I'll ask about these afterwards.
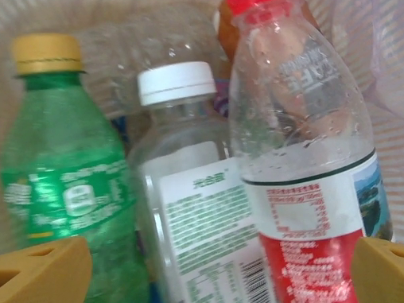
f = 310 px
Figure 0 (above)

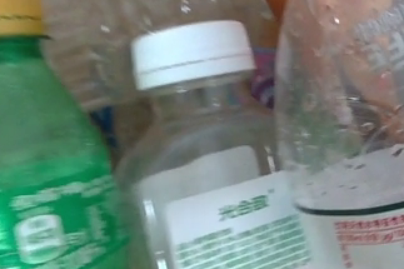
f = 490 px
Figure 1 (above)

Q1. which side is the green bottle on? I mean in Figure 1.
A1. Left.

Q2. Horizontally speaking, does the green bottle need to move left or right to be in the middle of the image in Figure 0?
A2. Right.

